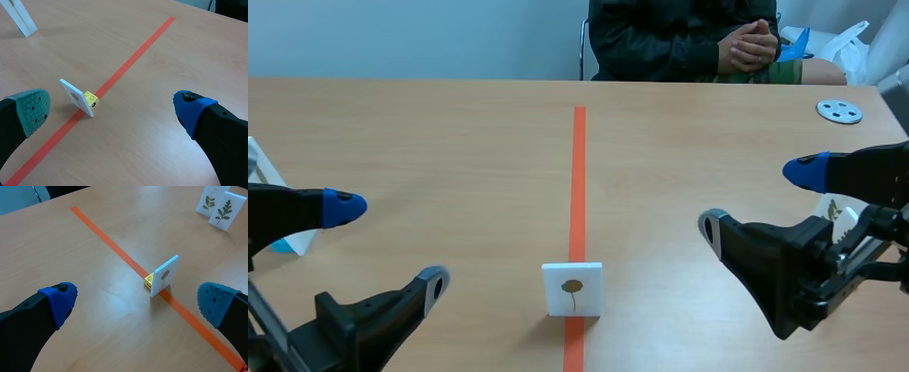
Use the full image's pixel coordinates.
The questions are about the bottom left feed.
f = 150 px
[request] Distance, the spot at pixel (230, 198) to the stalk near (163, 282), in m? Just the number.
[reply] 0.292
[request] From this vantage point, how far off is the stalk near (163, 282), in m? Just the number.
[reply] 0.293
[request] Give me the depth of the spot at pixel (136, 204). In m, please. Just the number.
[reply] 0.489
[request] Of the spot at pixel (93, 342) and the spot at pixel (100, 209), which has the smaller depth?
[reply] spot at pixel (93, 342)
